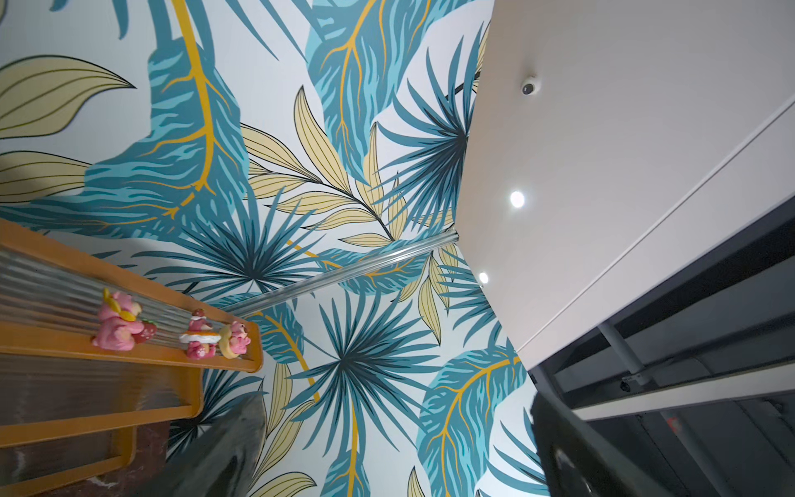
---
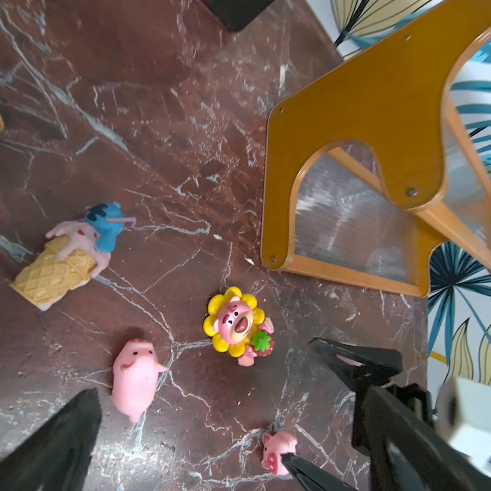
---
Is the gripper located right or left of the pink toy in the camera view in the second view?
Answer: right
